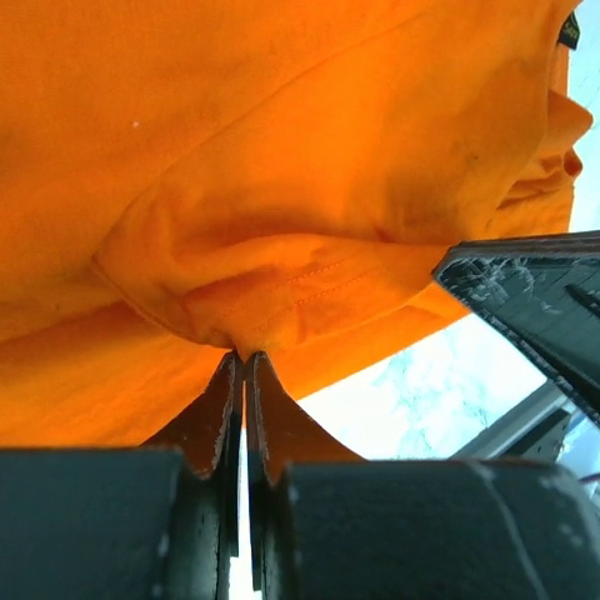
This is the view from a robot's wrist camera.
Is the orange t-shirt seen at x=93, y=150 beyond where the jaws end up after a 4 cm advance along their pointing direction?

no

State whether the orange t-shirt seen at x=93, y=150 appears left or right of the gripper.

left

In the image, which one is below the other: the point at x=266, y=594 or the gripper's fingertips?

the point at x=266, y=594

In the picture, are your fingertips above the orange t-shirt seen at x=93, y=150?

no

